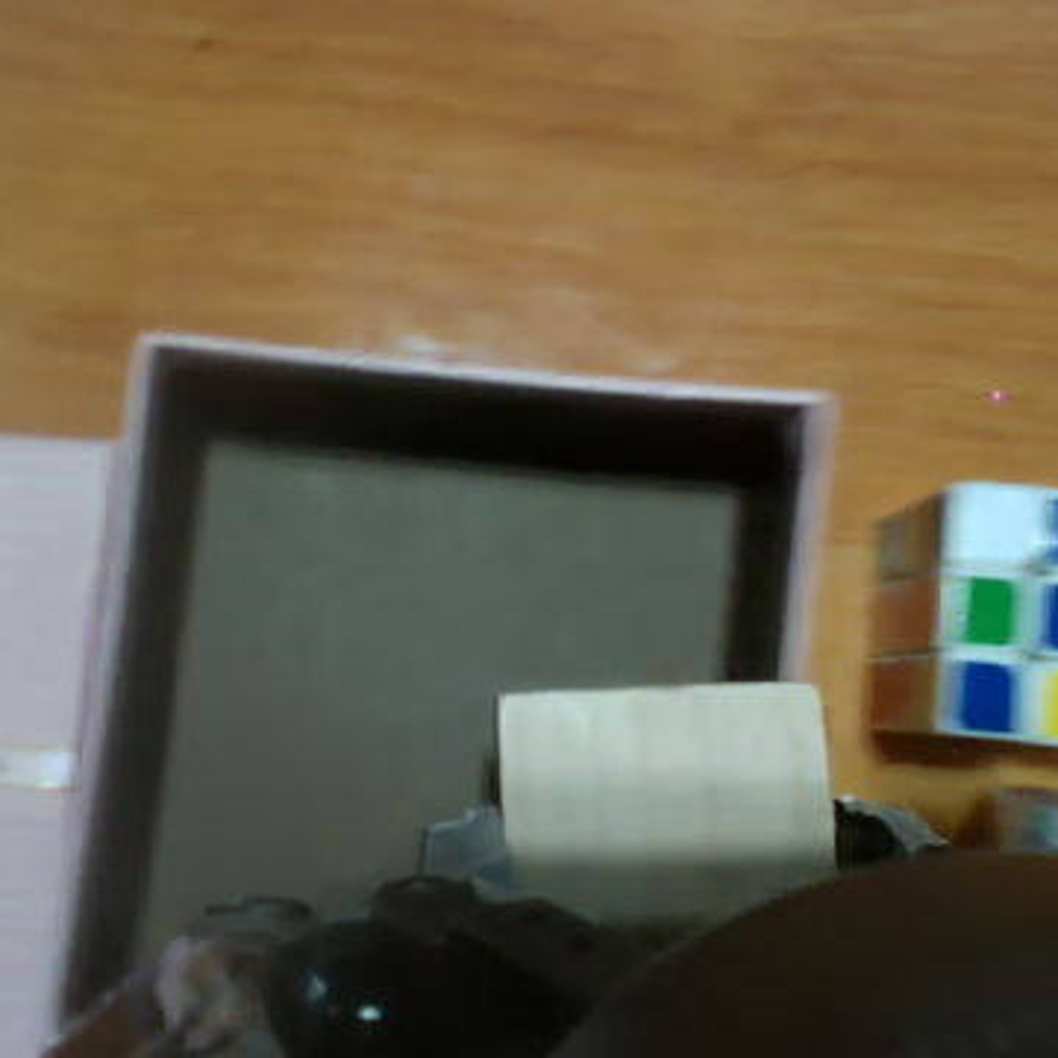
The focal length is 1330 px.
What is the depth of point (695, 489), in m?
0.347
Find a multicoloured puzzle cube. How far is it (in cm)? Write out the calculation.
Pixel: (1041, 645)
Edges: (1036, 742), (1054, 489)
Apparent size = √((1054 − 1036)² + (742 − 489)²) = 254 px
True size ≈ 5.4 cm
Distance = focal length × true size / apparent size = 1330 × 5.4 / 254 = 28.3 cm
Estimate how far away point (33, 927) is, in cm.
30.9
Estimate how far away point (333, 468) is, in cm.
35.0
